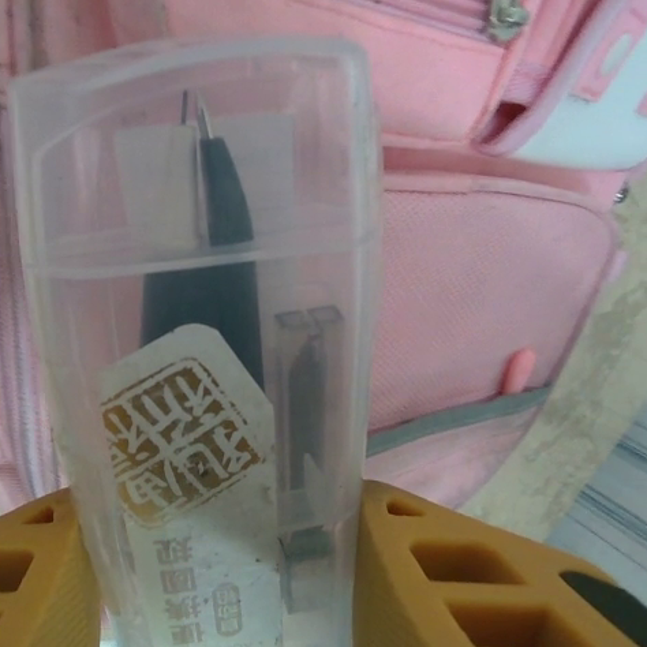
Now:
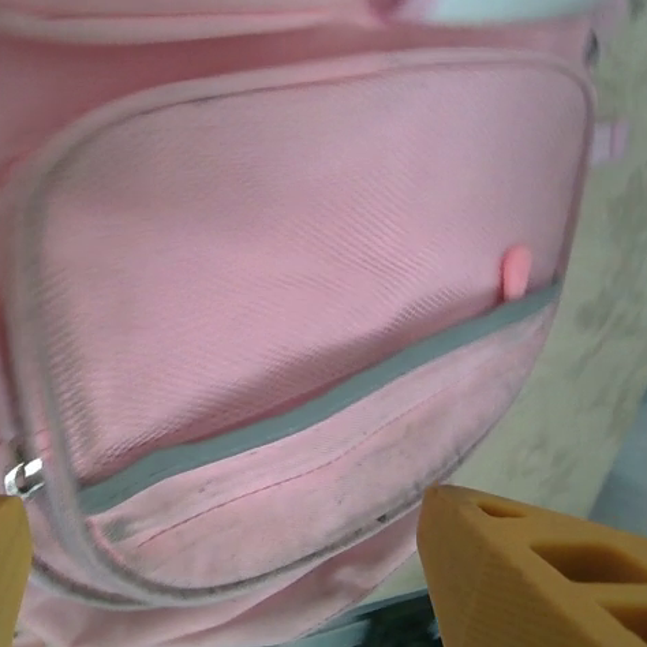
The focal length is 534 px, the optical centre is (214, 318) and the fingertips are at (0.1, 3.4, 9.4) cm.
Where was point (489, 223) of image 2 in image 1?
[510, 327]
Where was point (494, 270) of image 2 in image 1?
[503, 367]
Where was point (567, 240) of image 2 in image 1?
[564, 354]
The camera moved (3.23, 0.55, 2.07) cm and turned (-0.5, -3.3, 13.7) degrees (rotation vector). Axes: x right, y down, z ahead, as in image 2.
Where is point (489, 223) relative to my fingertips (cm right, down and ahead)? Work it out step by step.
In image 1: (510, 327)
Lens distortion: small
With the camera's turn undone = (510, 327) rotated by (0.5, 3.3, -13.7) degrees = (544, 246)
Parallax in x = 544 - 489 = 55 px
Pixels from centre = 544 - 214 = 330 px
Depth = (focal length * move right - pixels from centre * move ahead) / parallax = (534 * 3.23 - 330 * 2.07) / 55 = (1724.82 - 683.1) / 55 = 1041.72 / 55 = 18.9 cm
Right of the camera = (x - centre x) * depth / focal length = (489 - 214) * 18.9 / 534 = 9.7 cm
Down from the camera = (y - centre y) * depth / focal length = (223 - 318) * 18.9 / 534 = -3.4 cm
From the fingertips = (right, down, depth) - fingertips = (9.7, -3.4, 18.9) - (0.1, 3.4, 9.4) = (9.6, -6.8, 9.5) cm
Between the fingers? no
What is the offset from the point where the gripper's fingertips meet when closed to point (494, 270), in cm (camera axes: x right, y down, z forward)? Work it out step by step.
In image 1: (503, 367)
Lens distortion: small
With the camera's turn undone = (503, 367) rotated by (0.5, 3.3, -13.7) degrees = (547, 288)
Parallax in x = 547 - 494 = 53 px
Pixels from centre = 547 - 214 = 333 px
Depth = (focal length * move right - pixels from centre * move ahead) / parallax = (534 * 3.23 - 333 * 2.07) / 53 = (1724.82 - 689.31) / 53 = 1035.51 / 53 = 19.5 cm
Right of the camera = (x - centre x) * depth / focal length = (494 - 214) * 19.5 / 534 = 10.2 cm
Down from the camera = (y - centre y) * depth / focal length = (270 - 318) * 19.5 / 534 = -1.8 cm
From the fingertips = (right, down, depth) - fingertips = (10.2, -1.8, 19.5) - (0.1, 3.4, 9.4) = (10.1, -5.2, 10.1) cm
Between the fingers? no
